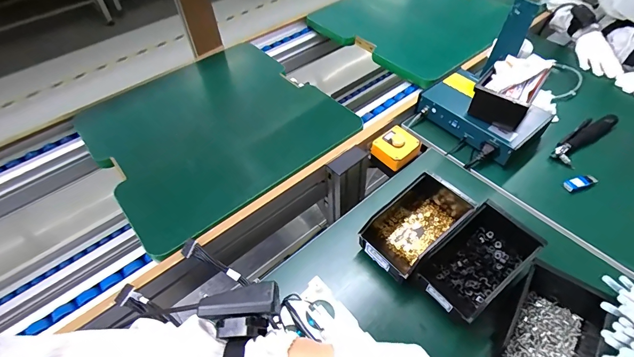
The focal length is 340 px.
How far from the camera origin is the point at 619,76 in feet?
2.800

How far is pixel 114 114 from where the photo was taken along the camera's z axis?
30.60 inches

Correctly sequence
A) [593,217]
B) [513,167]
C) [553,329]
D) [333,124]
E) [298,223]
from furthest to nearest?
[298,223]
[333,124]
[513,167]
[593,217]
[553,329]

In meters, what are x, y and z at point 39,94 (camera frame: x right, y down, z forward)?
(-1.447, -0.435, 1.765)

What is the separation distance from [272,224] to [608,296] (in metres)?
0.523

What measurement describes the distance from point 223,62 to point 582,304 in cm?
90.4

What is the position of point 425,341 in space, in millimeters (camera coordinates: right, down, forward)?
(162, 244, 508)

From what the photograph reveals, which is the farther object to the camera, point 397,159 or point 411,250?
point 397,159

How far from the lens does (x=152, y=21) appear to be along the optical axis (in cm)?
226.3

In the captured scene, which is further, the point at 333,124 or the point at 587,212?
the point at 333,124

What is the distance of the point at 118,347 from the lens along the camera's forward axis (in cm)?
29.0

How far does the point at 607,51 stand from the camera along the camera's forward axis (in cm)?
88.6

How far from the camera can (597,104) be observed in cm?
83.3

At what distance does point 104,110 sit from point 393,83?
1102mm

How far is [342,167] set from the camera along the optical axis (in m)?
0.712

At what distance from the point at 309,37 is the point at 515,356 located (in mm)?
929

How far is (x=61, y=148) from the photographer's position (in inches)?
28.92

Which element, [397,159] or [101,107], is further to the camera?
[101,107]

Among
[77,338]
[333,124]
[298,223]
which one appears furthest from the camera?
[298,223]

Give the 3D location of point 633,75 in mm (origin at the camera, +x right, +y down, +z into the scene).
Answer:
(794, -259, 849)

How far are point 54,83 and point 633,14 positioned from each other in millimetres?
2442

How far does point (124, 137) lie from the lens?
0.788 metres

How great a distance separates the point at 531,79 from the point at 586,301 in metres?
0.420
